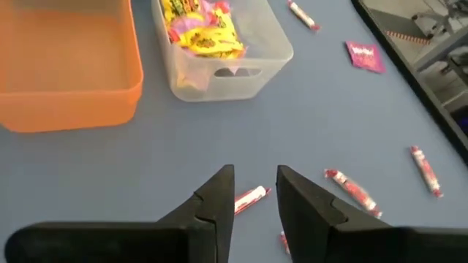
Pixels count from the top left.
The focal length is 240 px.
What is the distance that the fingertips are from the thin pink-and-white candy stick @ (251, 197)? -> Roughly 0.149 meters.
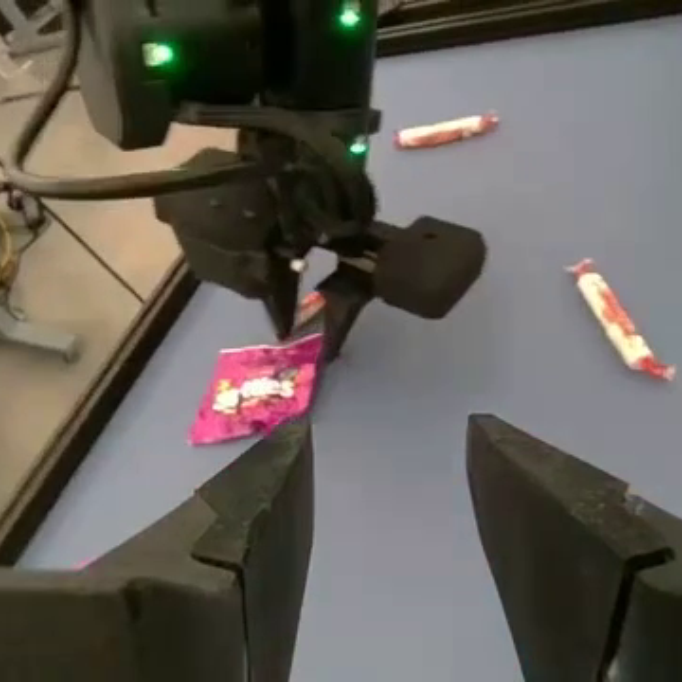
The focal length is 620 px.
What is the distance that the fingertips are from the magenta packet @ (262, 387)? -> Roughly 0.277 meters.
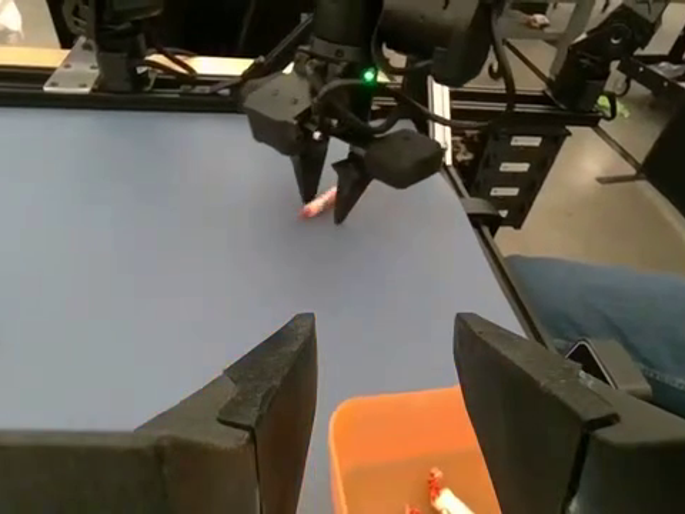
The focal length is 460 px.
What is the distance that the fingertips are from the orange bin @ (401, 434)? -> Roughly 0.168 meters.
